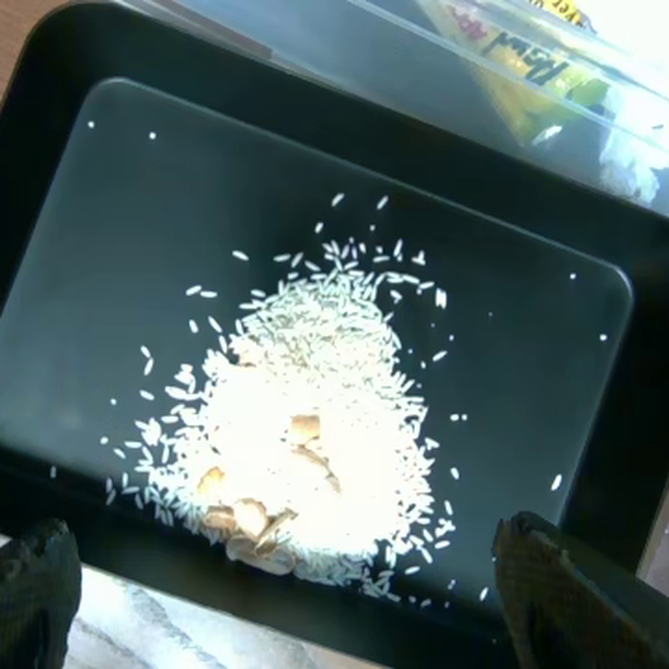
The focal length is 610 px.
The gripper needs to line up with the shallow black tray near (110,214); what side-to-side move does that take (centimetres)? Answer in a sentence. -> The lateral shift required before the jaws line up with the shallow black tray is 6.9 centimetres left.
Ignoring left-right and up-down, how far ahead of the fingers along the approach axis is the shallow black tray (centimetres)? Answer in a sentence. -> Ignoring sideways offset, the shallow black tray is ahead of the fingertips along the approach axis by 17.1 centimetres.
